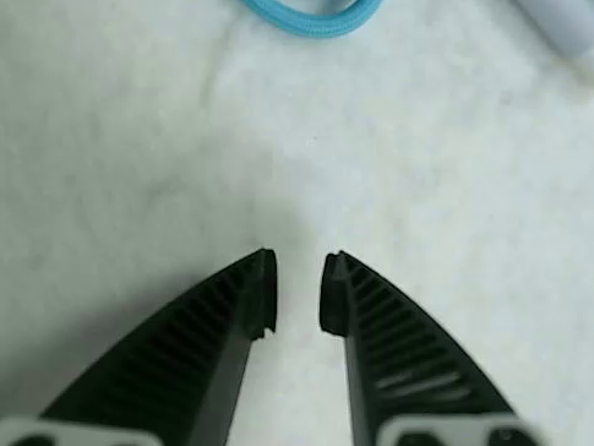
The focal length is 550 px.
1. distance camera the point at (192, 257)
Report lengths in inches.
It's 6.2 in away.
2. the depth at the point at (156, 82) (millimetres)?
The depth is 153 mm.
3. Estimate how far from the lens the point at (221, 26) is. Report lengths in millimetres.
The point at (221, 26) sits about 156 mm away.
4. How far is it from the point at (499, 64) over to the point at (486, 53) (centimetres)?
approx 0.6 cm
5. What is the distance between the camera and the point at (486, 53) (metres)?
It's about 0.179 m away.
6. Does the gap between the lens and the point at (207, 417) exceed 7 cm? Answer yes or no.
yes
